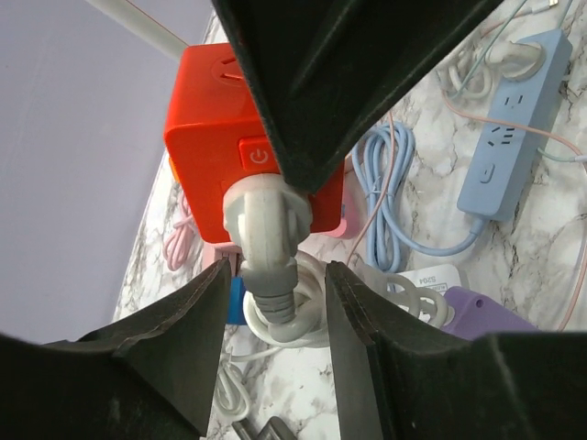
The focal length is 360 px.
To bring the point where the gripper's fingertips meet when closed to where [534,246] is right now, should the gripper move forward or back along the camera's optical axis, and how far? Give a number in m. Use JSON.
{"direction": "forward", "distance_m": 0.172}

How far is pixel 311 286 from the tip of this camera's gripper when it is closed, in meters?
0.015

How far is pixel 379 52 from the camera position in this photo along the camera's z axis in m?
0.089

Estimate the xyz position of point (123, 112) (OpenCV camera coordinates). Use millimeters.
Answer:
(-321, -208, 662)

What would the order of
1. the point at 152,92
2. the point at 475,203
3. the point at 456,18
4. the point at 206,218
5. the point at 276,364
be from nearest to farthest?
the point at 456,18, the point at 206,218, the point at 475,203, the point at 276,364, the point at 152,92

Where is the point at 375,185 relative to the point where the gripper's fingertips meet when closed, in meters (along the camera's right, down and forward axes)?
(0.096, -0.062, 0.255)

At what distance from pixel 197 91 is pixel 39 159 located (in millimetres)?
602

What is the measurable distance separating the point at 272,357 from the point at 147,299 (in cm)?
31.6

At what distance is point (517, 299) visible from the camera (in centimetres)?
32.1

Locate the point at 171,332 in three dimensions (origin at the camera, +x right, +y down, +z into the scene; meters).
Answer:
(-0.026, 0.023, 0.076)

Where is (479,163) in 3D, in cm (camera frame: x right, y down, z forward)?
(17.3, -5.7, 33.7)

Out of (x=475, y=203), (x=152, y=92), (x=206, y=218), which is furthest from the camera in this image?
(x=152, y=92)

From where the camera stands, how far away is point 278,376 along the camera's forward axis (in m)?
0.457

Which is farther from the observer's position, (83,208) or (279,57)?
(83,208)

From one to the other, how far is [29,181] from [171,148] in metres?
0.607

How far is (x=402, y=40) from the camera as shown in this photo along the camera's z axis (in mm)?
87

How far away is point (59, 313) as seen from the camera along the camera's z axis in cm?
65.6

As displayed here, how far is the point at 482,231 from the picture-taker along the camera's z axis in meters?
0.349

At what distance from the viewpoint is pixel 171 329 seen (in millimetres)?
80

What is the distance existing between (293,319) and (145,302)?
0.601 metres

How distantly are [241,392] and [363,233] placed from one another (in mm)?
248

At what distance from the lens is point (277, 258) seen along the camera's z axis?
121 millimetres

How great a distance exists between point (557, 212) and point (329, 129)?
30.8cm

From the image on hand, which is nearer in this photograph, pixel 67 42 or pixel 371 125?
pixel 371 125

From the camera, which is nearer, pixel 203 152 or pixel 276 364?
pixel 203 152

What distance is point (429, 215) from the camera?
38.4 centimetres

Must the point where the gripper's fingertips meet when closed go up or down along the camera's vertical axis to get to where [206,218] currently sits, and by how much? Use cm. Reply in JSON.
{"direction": "up", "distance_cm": 2.1}
